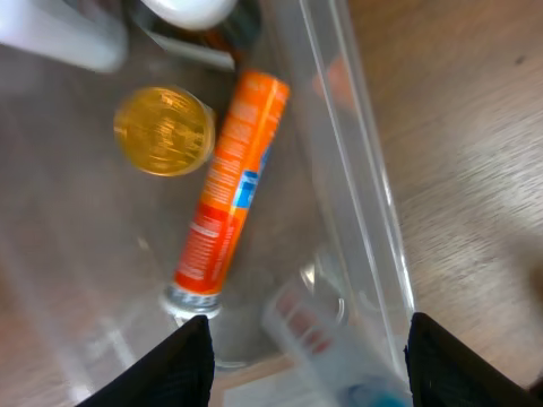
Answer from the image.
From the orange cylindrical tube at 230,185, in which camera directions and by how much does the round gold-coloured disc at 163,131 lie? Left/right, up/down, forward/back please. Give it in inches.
left 0.8 in / up 0.9 in / back 1.4 in

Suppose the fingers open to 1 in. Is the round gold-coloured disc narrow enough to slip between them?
nope

